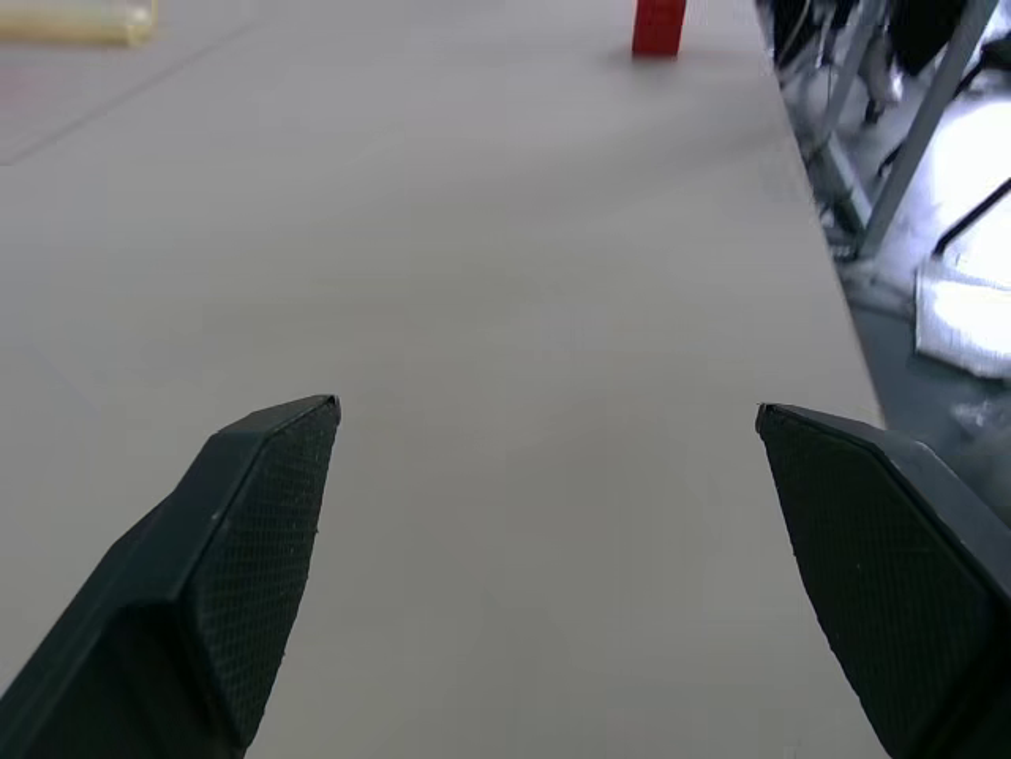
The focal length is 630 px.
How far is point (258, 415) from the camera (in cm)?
8.7
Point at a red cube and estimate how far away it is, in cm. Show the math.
Pixel: (659, 26)
Endpoints: (633, 25), (682, 30)
Apparent span = √((682 − 633)² + (30 − 25)²) = 49 px
True span ≈ 3.4 cm
Depth = focal length × true span ÷ apparent span = 630 × 3.4 ÷ 49 = 43.7 cm
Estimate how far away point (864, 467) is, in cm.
7.3
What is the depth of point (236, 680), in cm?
6.4
